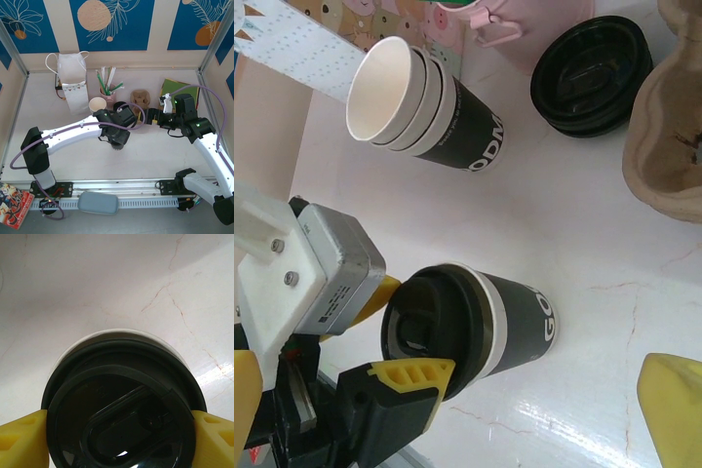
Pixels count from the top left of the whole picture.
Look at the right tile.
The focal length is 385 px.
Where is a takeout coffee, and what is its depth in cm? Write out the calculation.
Position in the image: (515, 316)
Edge pixels: (401, 285), (522, 364)
Size in the image = √((522 - 401)² + (364 - 285)²) = 145 px
Physical size ≈ 10.7 cm
Distance = focal length · physical size / size in the image = 385 · 10.7 / 145 = 28.4 cm
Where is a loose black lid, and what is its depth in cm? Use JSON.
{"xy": [591, 74], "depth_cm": 30.9}
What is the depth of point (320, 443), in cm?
16.9
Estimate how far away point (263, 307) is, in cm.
15.1
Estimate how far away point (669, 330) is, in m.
0.26
